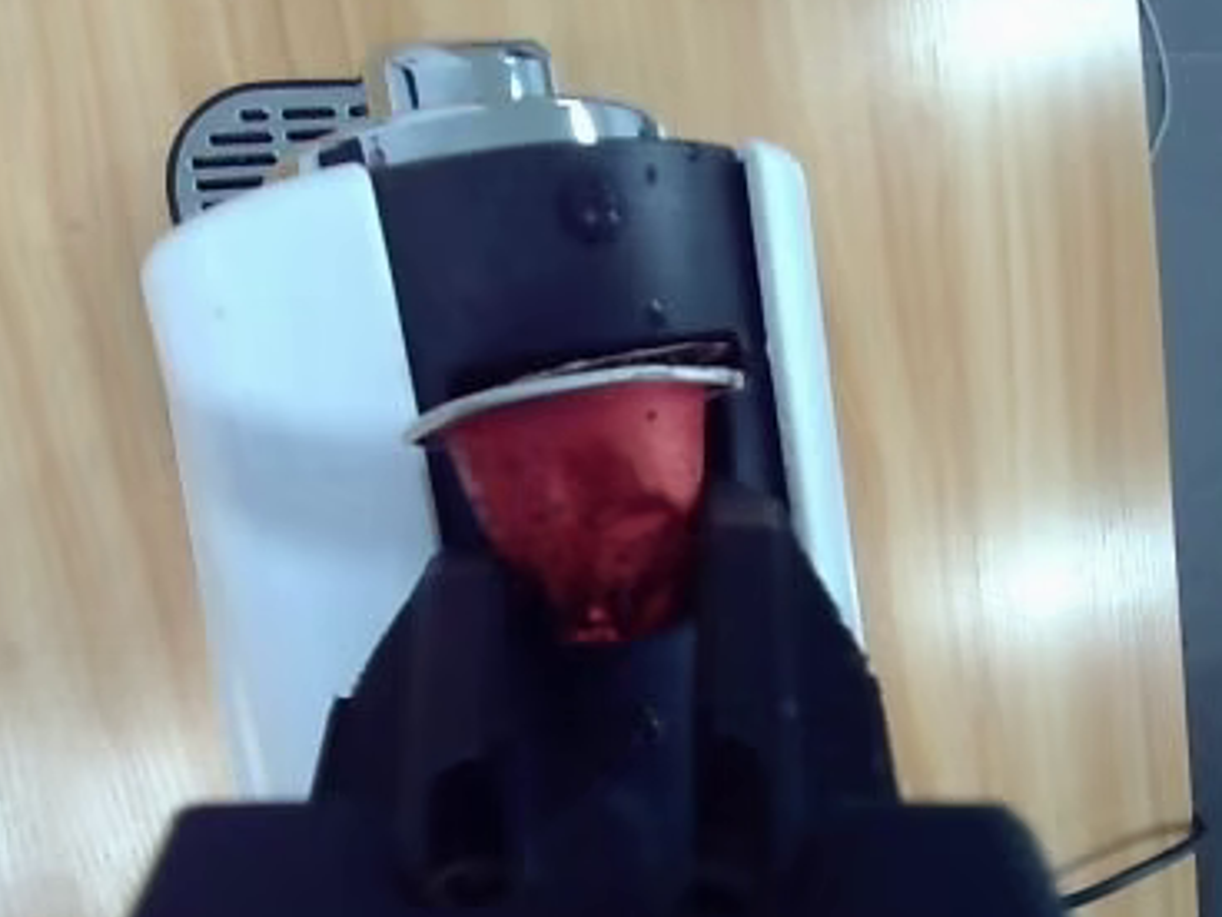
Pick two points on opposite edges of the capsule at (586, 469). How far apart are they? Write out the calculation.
Actual size ~ 2.8 cm
Edge pixels: (579, 375), (599, 643)
Size in pixels = sqrt((599 - 579)**2 + (643 - 375)**2) = 269 px
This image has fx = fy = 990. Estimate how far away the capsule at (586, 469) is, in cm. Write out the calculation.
Depth = focal length * actual size / size in pixels = 990 * 2.8 / 269 = 10.3 cm
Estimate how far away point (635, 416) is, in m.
0.10
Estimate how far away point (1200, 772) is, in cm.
156.3
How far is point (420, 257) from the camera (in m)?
0.12
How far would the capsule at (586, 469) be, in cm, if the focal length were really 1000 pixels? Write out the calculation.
Depth = focal length * actual size / size in pixels = 1000 * 2.8 / 269 = 10.4 cm
